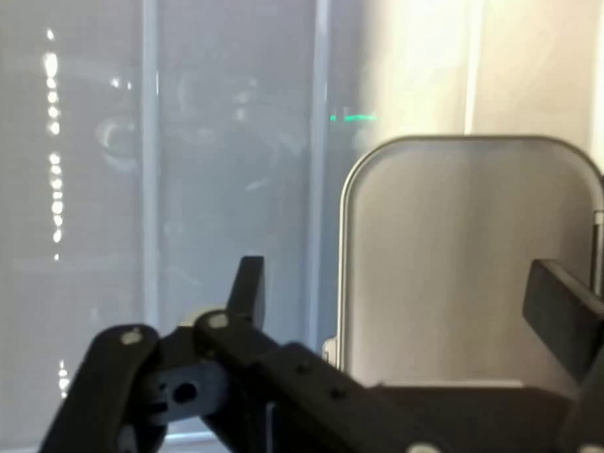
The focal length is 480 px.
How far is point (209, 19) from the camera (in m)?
0.287
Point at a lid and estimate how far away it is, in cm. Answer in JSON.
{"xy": [466, 206], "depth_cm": 21.4}
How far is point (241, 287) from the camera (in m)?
0.133
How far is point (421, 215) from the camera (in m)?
0.216
